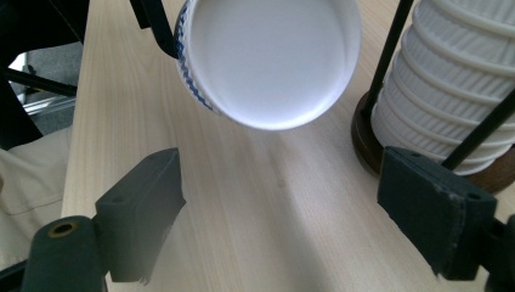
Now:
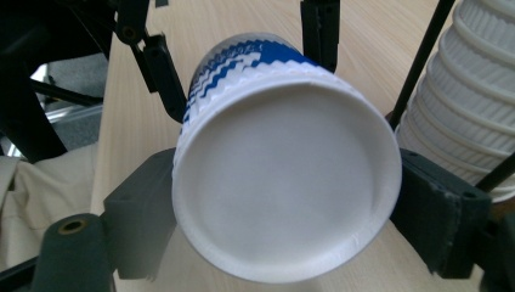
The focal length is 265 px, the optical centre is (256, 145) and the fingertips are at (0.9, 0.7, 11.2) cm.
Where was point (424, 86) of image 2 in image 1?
[399, 59]
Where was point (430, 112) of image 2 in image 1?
[405, 85]
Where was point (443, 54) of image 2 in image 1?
[417, 24]
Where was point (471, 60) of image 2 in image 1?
[443, 27]
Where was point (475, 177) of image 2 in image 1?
[448, 148]
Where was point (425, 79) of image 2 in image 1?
[400, 52]
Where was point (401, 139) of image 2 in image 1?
[378, 116]
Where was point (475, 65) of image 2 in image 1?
[446, 31]
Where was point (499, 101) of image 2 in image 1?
[469, 68]
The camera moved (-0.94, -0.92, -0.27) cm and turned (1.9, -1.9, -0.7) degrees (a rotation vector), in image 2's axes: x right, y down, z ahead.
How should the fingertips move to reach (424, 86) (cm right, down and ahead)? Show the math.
Same point in image 1: (399, 59)
Lens distortion: small
Without the rotation = (399, 59) rotated by (-1.9, 1.9, 0.7) degrees = (410, 69)
Parallax in y = 69 − 86 = -17 px
Pixels from centre = 69 − 145 = -76 px
Depth = (focal length × move down − pixels from centre × move ahead) ÷ parallax = (265 × (-0.92) − (-76) × (-0.27)) ÷ (-17) = (-243.8 − 20.52) ÷ (-17) = -264.32 ÷ (-17) = 15.5 cm
Right of the camera = (x − centre x) × depth ÷ focal length = (424 − 256) × 15.5 ÷ 265 = 9.8 cm
Down from the camera = (y − centre y) × depth ÷ focal length = (86 − 145) × 15.5 ÷ 265 = -3.5 cm
Offset = (right, down, depth) − fingertips = (9.8, -3.5, 15.5) − (0.9, 0.7, 11.2) = (8.9, -4.2, 4.3) cm
Would the fingertips close on that exact spot? no
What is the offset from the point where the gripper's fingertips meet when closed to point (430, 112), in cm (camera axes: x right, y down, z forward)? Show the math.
Same point in image 1: (405, 85)
Lens distortion: small
Without the rotation = (405, 85) rotated by (-1.9, 1.9, 0.7) degrees = (416, 95)
Parallax in y = 95 − 112 = -17 px
Pixels from centre = 95 − 145 = -50 px
Depth = (focal length × move down − pixels from centre × move ahead) ÷ parallax = (265 × (-0.92) − (-50) × (-0.27)) ÷ (-17) = (-243.8 − 13.5) ÷ (-17) = -257.3 ÷ (-17) = 15.1 cm
Right of the camera = (x − centre x) × depth ÷ focal length = (430 − 256) × 15.1 ÷ 265 = 9.9 cm
Down from the camera = (y − centre y) × depth ÷ focal length = (112 − 145) × 15.1 ÷ 265 = -1.9 cm
Offset = (right, down, depth) − fingertips = (9.9, -1.9, 15.1) − (0.9, 0.7, 11.2) = (9.0, -2.6, 3.9) cm
Would the fingertips close on that exact spot? no
